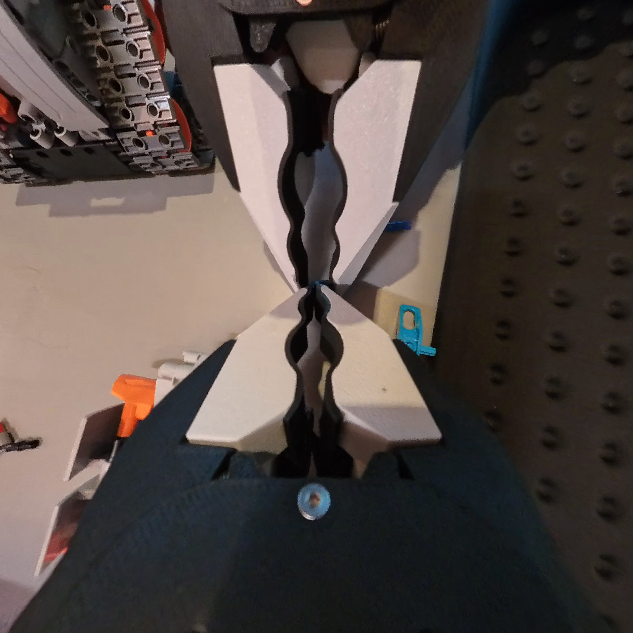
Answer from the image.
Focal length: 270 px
What distance separates the spot at (581, 564) from the camera?
A. 11 cm
B. 16 cm
Answer: A
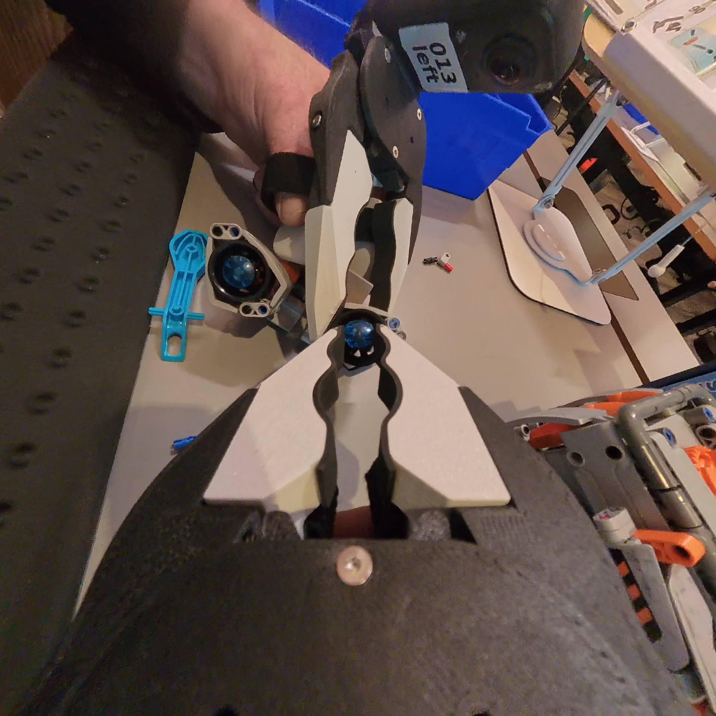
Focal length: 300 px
What distance separates the spot at (415, 173) from the camera?
A. 36 cm
B. 19 cm
Answer: B
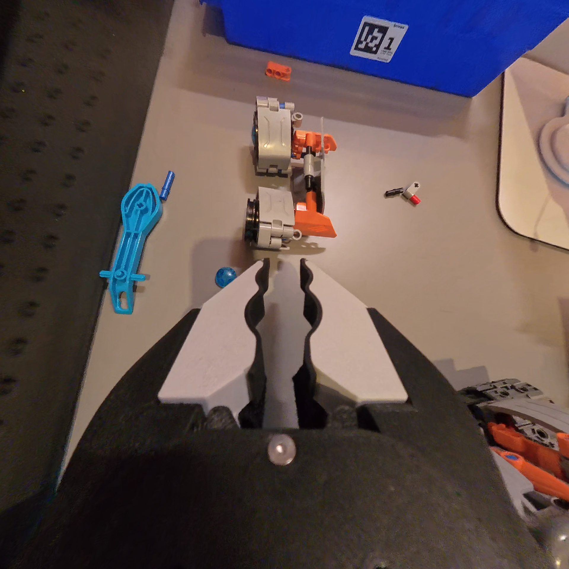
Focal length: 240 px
What distance separates the spot at (287, 312) from the camera?
A. 31 cm
B. 19 cm
Answer: B
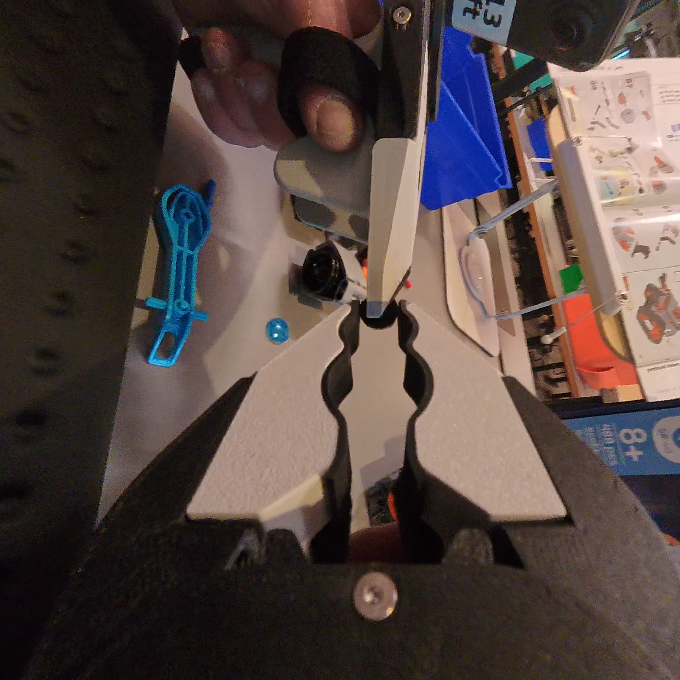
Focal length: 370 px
What distance separates the spot at (580, 608) from the camera?
A. 2 cm
B. 5 cm
C. 9 cm
Answer: B
